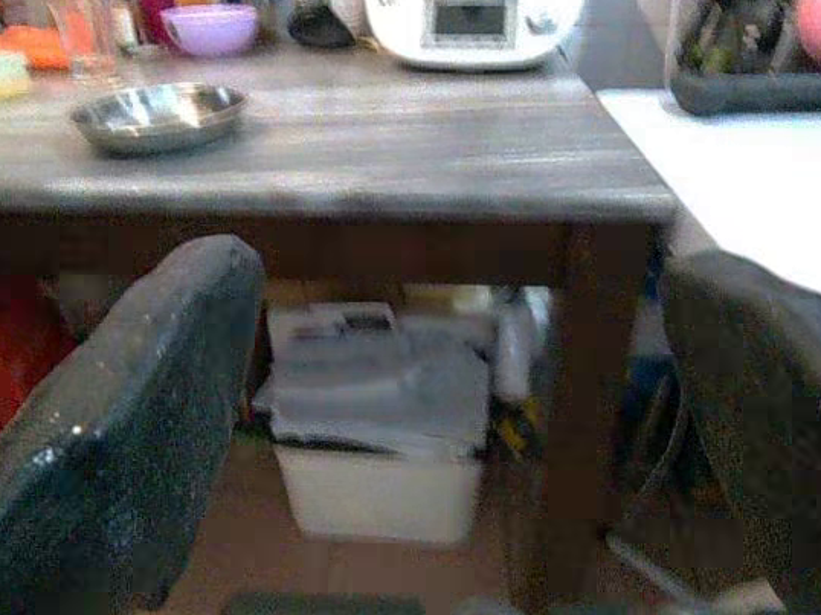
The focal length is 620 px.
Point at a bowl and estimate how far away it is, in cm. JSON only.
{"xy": [220, 29], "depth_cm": 88.6}
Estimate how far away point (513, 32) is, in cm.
76.6
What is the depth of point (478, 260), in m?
0.470
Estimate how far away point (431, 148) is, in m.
0.530
